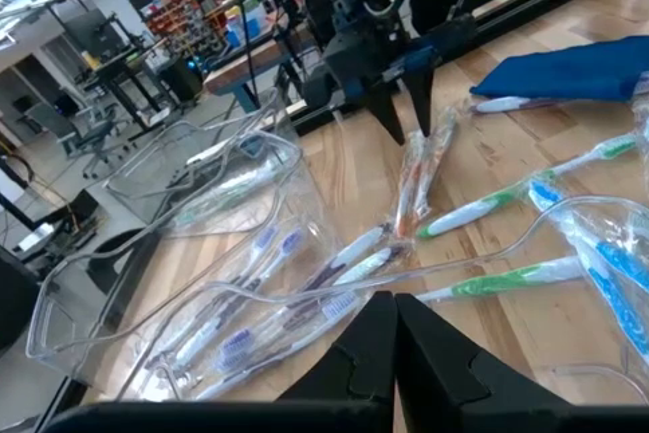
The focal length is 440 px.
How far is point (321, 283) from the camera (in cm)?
37.4
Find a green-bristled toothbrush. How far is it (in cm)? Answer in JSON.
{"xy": [608, 150], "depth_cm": 34.8}
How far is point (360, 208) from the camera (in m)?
0.465
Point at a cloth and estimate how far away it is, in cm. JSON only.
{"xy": [620, 60], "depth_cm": 43.7}
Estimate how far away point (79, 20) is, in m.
4.842
